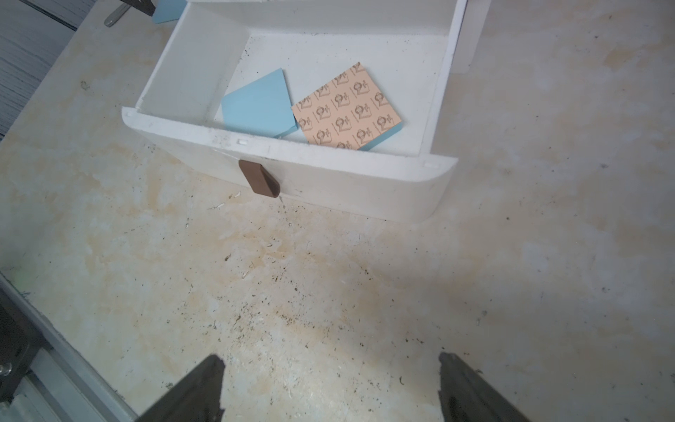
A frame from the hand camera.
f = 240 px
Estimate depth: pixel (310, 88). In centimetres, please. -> That's 25 cm.
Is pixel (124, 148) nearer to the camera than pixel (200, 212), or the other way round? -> Pixel (200, 212).
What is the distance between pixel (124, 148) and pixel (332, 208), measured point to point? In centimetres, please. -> Approximately 30 cm.
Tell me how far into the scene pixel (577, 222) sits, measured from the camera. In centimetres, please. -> About 17 cm from the camera.
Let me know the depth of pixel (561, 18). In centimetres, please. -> Roughly 20 cm from the viewpoint.
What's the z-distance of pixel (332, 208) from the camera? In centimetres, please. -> 21 cm from the camera.
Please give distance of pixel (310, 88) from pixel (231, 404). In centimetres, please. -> I get 28 cm.
